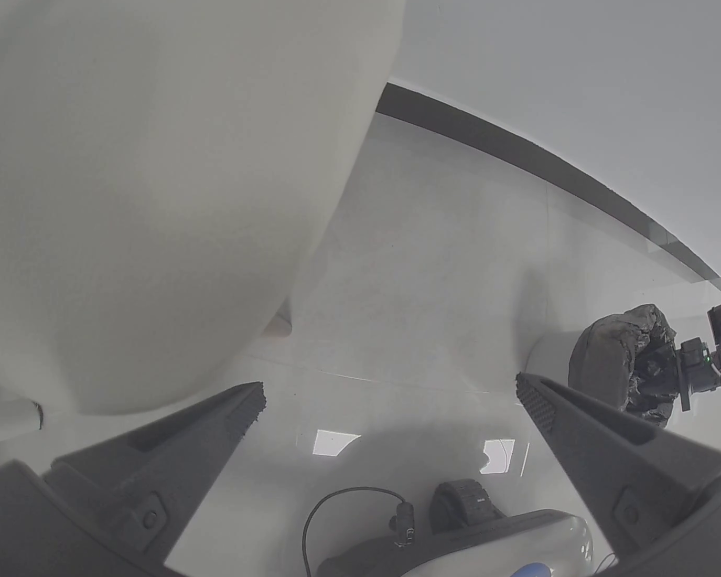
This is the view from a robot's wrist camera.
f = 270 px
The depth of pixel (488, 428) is 48.2 cm.
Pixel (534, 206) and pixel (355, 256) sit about 46.1 cm from each other.
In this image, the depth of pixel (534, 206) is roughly 56.2 cm.
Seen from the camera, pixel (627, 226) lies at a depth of 63.4 cm.
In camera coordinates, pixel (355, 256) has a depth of 47.7 cm.
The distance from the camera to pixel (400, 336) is 47.6 cm.
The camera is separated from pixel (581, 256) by 57.3 cm.
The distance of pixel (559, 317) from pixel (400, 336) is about 39.3 cm.
